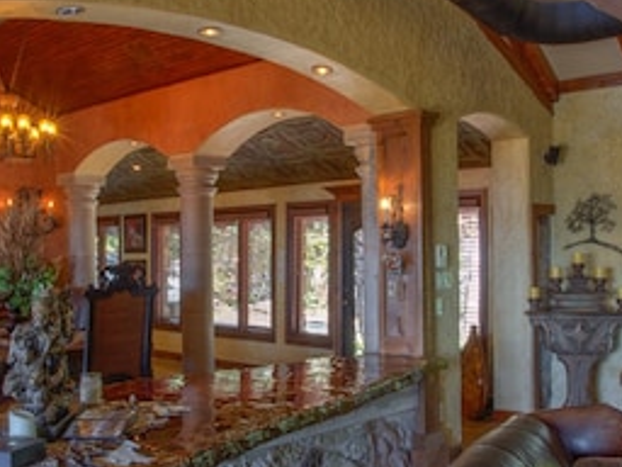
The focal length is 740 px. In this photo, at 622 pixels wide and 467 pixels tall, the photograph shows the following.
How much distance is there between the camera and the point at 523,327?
6106 mm

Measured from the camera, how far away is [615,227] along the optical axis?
6054 millimetres

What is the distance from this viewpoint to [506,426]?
222 centimetres

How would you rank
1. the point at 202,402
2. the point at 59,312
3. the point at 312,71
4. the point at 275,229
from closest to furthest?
the point at 59,312 → the point at 202,402 → the point at 312,71 → the point at 275,229

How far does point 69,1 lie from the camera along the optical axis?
286 centimetres

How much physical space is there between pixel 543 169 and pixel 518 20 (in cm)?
208

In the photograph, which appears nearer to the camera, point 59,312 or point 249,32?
point 59,312

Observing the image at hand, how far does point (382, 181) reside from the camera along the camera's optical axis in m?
4.75

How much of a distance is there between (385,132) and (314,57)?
36.0 inches

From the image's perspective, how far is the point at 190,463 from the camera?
2222 millimetres

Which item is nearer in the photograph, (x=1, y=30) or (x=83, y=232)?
(x=1, y=30)

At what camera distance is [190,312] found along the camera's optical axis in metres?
5.97

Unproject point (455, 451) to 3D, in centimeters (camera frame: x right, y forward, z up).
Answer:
(94, 489, -143)

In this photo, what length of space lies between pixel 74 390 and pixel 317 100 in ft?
9.43

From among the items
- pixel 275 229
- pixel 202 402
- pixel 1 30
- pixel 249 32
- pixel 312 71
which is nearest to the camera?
pixel 202 402

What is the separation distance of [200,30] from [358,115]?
1615 mm

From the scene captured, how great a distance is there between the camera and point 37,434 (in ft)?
7.28

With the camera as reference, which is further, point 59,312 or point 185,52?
point 185,52

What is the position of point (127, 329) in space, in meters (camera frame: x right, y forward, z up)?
(-1.17, 4.65, -0.61)

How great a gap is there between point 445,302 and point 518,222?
5.05ft

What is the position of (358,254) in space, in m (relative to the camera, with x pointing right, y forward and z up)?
(0.52, 8.34, -0.24)

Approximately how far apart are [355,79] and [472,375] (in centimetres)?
316

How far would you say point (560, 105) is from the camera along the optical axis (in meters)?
6.38
